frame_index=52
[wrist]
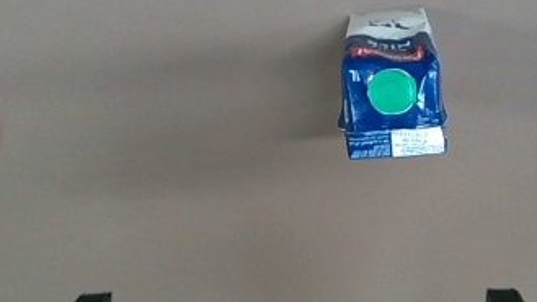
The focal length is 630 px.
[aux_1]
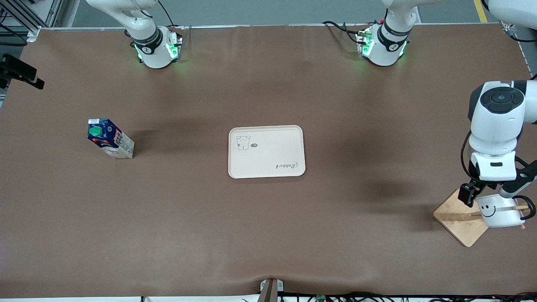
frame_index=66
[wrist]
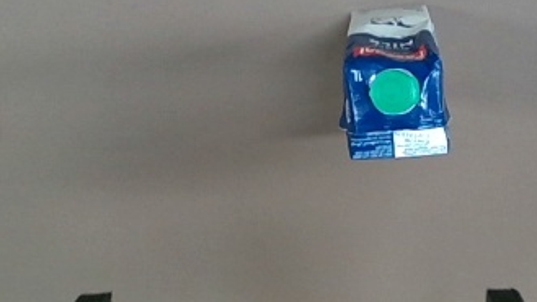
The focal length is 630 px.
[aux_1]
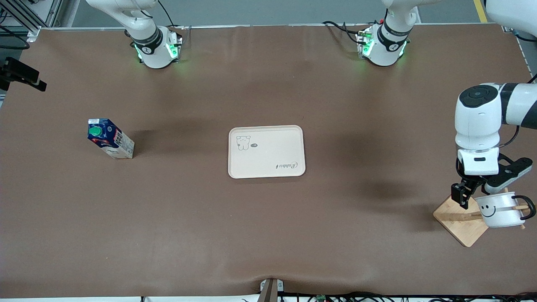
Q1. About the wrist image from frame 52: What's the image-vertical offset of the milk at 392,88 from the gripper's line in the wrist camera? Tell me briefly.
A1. Roughly 14 mm up.

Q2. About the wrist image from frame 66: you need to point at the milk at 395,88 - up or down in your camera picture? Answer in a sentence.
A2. Move the hand up.

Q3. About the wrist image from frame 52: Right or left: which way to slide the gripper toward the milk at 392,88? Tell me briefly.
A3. Right, that's it.

